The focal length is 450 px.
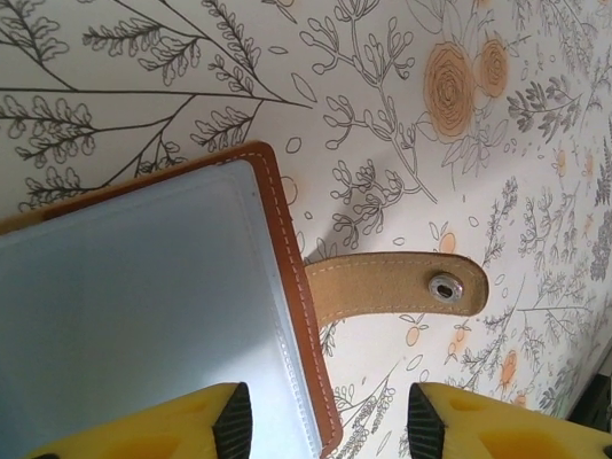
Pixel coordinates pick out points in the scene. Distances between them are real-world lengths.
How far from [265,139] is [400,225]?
6.9 centimetres

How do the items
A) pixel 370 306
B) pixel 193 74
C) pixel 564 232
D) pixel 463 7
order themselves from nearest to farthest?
pixel 193 74
pixel 370 306
pixel 463 7
pixel 564 232

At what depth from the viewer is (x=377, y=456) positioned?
0.173 meters

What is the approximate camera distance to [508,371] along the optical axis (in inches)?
9.85

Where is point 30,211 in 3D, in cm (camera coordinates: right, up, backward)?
(-5.4, 0.3, -8.9)

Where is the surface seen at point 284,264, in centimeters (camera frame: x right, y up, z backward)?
(-0.6, -1.0, -12.6)

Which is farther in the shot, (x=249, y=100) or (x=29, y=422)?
(x=249, y=100)

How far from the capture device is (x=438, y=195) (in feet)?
0.609

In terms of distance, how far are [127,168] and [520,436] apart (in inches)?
3.67

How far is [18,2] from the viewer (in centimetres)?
8.6

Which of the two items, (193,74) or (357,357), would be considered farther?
(357,357)

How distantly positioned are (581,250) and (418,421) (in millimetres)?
299

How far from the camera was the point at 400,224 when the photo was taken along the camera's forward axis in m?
0.170

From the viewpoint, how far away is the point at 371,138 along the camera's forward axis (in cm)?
15.5

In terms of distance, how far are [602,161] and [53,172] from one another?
372 mm

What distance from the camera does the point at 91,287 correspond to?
0.089 m

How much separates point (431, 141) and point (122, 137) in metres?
0.122

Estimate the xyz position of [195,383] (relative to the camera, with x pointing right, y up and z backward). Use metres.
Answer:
(-0.026, -0.037, -0.106)

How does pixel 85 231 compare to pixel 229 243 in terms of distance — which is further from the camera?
pixel 229 243

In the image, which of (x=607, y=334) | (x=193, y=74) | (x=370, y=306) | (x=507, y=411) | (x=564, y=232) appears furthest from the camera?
(x=607, y=334)

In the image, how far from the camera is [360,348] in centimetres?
16.0

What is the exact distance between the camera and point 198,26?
4.31 inches

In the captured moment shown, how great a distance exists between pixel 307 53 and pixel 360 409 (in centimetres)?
12.4
